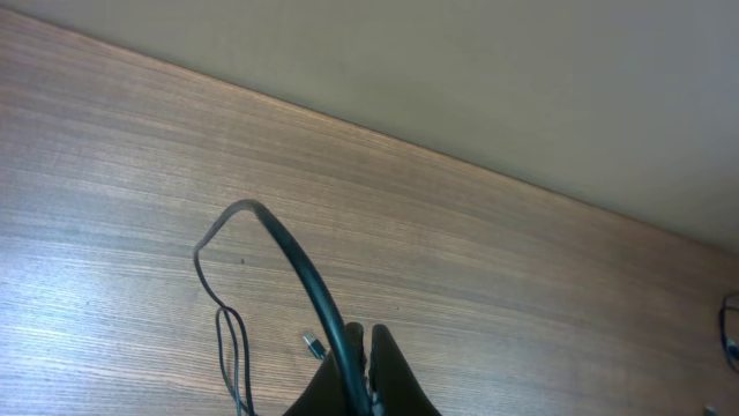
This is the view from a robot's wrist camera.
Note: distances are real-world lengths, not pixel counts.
The Euclidean distance from point (452, 245) to point (646, 393) measures 15.8in.
The Euclidean distance from point (510, 206) to point (693, 205) measures 14.4in.
The Euclidean distance from point (117, 227) to point (435, 109) measures 16.8in.
Judging by eye, point (646, 393) is 23.3in from the camera.
Depth comparison of point (435, 109) and point (117, 227): the farther is point (435, 109).
In the comparison between point (452, 245) and point (636, 280), the closer to the camera is point (452, 245).
The estimated depth of point (510, 206) from the camera is 24.9in.
Point (693, 205) is at a depth of 27.1in.
